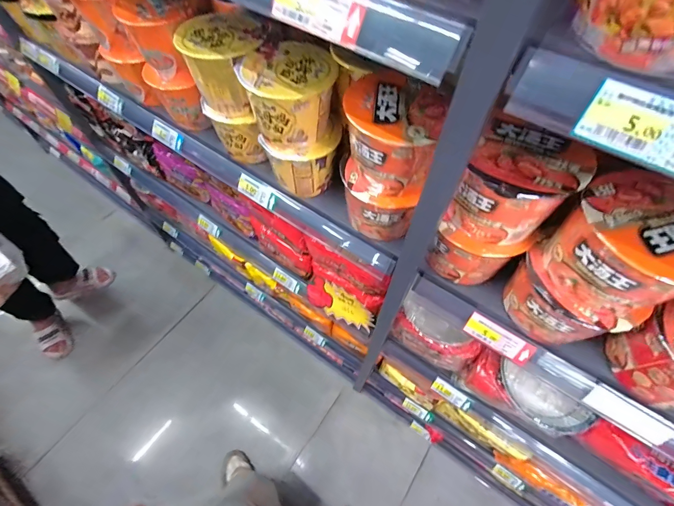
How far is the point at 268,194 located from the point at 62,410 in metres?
1.54

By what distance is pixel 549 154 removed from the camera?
373mm

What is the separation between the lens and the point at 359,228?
1.821 feet

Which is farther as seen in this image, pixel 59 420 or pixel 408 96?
pixel 59 420

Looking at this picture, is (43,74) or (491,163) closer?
(491,163)

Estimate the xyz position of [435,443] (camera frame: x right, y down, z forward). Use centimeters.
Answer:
(37.3, 72.1, 128.4)

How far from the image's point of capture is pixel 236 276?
153.8 centimetres

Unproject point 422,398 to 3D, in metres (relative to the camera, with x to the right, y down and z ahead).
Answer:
(0.251, 0.426, 0.994)

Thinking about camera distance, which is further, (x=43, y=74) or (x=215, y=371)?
(x=215, y=371)

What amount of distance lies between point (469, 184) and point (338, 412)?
1.26m

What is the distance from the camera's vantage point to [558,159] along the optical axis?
36.5 cm

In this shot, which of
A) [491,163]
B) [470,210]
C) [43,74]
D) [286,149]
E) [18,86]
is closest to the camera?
[491,163]

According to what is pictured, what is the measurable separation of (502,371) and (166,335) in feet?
4.96

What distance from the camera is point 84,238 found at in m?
1.73

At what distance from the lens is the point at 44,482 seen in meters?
1.34

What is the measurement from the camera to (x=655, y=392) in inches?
16.21

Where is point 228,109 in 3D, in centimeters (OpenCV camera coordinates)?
(-17.9, -23.7, 55.9)

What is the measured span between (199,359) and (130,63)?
4.447 feet

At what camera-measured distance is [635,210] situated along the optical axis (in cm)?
33.4

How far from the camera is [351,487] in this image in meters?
1.28

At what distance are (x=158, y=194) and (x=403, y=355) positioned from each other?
1045mm

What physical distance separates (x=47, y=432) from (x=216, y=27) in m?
1.74

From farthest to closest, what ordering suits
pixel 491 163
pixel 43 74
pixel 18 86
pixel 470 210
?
pixel 18 86 → pixel 43 74 → pixel 470 210 → pixel 491 163
